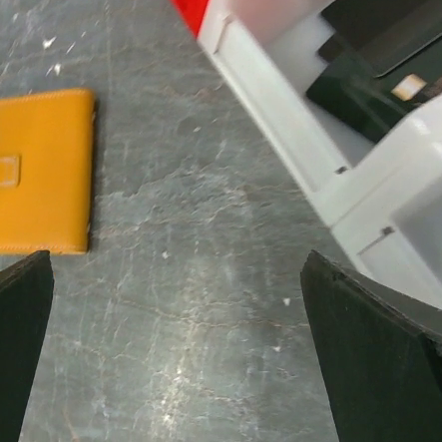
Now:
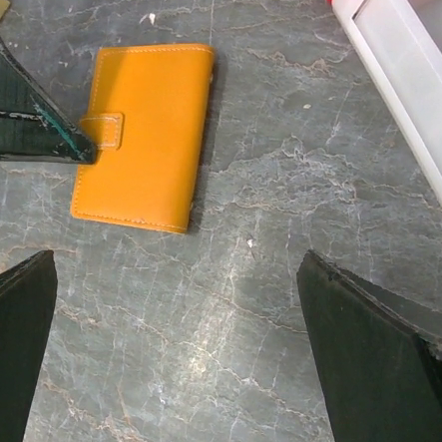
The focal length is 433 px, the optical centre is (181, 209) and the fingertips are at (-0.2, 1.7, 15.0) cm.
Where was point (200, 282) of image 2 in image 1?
[126, 298]
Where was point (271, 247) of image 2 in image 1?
[183, 255]
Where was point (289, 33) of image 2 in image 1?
[175, 69]
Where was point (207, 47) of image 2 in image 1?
[88, 90]
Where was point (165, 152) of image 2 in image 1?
[60, 183]
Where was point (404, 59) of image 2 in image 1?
[257, 82]
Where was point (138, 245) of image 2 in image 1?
[67, 274]
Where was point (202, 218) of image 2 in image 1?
[121, 239]
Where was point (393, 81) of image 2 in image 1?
[254, 100]
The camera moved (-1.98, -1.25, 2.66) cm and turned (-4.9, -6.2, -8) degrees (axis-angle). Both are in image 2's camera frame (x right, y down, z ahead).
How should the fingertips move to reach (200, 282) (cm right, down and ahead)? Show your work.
Same point in image 1: (126, 298)
Lens distortion: small
Corrected for the turn = (126, 298) rotated by (4.9, 6.2, 8) degrees = (164, 254)
Shift in x = 164 - 200 = -36 px
Pixels from centre = 164 - 181 = -17 px
Depth = (focal length * move right - pixels from centre * move ahead) / shift = (433 * (-1.98) - (-17) * 2.66) / (-36) = (-857.34 - (-45.22)) / (-36) = -812.12 / (-36) = 22.6 cm
Right of the camera = (x - centre x) * depth / focal length = (200 - 181) * 22.6 / 433 = 1.0 cm
Down from the camera = (y - centre y) * depth / focal length = (282 - 209) * 22.6 / 433 = 3.8 cm
From the fingertips = (right, down, depth) - fingertips = (1.0, 3.8, 22.6) - (-0.2, 1.7, 15.0) = (1.2, 2.1, 7.6) cm
Between the fingers? no
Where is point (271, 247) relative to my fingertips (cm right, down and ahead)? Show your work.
Same point in image 1: (183, 255)
Lens distortion: small
Corrected for the turn = (183, 255) rotated by (4.9, 6.2, 8) degrees = (226, 221)
Shift in x = 226 - 271 = -45 px
Pixels from centre = 226 - 181 = 45 px
Depth = (focal length * move right - pixels from centre * move ahead) / shift = (433 * (-1.98) - 45 * 2.66) / (-45) = (-857.34 - 119.7) / (-45) = -977.04 / (-45) = 21.7 cm
Right of the camera = (x - centre x) * depth / focal length = (271 - 181) * 21.7 / 433 = 4.5 cm
Down from the camera = (y - centre y) * depth / focal length = (247 - 209) * 21.7 / 433 = 1.9 cm
From the fingertips = (right, down, depth) - fingertips = (4.5, 1.9, 21.7) - (-0.2, 1.7, 15.0) = (4.7, 0.2, 6.7) cm
Between the fingers? no
